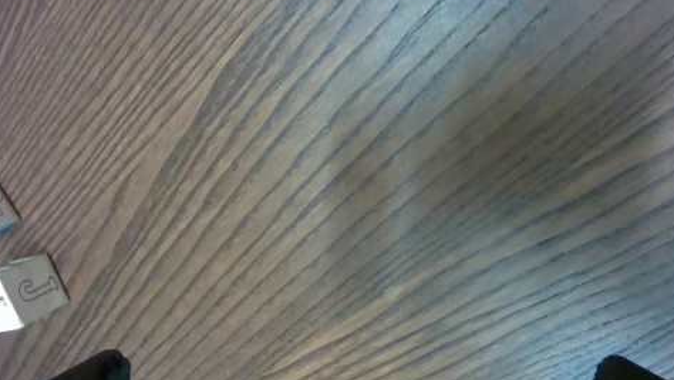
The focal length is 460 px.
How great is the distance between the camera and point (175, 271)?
240mm

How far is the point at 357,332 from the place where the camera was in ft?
0.70

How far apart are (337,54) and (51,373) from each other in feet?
0.88

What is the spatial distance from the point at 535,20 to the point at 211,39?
0.13 m

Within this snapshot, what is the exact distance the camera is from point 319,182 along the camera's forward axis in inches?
7.89

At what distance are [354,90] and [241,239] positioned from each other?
0.09 metres

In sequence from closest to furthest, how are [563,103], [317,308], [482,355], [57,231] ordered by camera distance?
[563,103]
[482,355]
[317,308]
[57,231]

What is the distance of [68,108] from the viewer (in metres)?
0.23

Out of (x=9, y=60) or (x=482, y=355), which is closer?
(x=482, y=355)

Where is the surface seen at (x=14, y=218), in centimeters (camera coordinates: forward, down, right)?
(26.3, 1.6, -17.5)

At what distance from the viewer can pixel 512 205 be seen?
0.576 feet

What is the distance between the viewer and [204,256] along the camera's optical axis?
232 millimetres

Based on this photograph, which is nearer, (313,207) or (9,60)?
(313,207)

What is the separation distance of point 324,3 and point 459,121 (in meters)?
0.07

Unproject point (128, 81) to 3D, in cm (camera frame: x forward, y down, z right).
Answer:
(21.8, -4.9, -9.4)

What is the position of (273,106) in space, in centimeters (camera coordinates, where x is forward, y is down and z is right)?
(19.8, -3.5, -2.6)

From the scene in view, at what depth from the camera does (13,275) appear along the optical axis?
0.25m

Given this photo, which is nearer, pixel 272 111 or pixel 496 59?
pixel 496 59

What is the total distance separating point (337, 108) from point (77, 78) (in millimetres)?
129

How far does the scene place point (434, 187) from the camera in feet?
0.60

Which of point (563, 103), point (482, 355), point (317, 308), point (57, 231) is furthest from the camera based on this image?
point (57, 231)

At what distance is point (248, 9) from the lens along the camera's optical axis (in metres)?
0.19

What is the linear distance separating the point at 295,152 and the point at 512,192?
0.09 m
